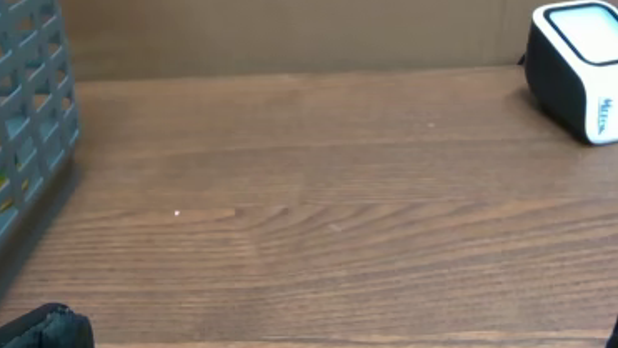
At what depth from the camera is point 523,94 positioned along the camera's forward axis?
534 mm

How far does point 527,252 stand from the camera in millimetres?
346

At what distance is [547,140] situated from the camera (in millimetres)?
457

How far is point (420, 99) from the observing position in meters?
0.544

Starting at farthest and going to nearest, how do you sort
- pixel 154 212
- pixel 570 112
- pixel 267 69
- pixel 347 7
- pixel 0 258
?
pixel 267 69 → pixel 347 7 → pixel 570 112 → pixel 154 212 → pixel 0 258

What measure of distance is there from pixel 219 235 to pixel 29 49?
0.173 m

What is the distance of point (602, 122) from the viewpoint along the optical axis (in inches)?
17.01

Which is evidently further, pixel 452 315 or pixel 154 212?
pixel 154 212

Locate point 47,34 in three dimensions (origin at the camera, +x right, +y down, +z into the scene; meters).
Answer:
(-0.179, -0.096, 0.377)

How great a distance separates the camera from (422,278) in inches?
13.25

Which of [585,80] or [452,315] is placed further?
[585,80]

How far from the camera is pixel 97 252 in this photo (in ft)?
1.253

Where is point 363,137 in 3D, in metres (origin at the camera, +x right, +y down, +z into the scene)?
(0.050, -0.034, 0.487)

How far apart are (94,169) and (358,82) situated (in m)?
0.280

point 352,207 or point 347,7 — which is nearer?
point 352,207

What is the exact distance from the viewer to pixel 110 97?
604 mm

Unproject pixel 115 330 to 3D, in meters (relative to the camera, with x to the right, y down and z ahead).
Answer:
(-0.110, 0.089, 0.322)

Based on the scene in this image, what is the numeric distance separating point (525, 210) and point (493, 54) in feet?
0.916

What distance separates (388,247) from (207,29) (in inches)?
14.83

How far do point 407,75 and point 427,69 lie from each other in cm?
2.9

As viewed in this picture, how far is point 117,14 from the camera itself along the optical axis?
62.2 cm

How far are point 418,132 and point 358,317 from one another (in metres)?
0.222

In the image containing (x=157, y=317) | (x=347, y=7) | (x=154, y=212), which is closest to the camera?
(x=157, y=317)
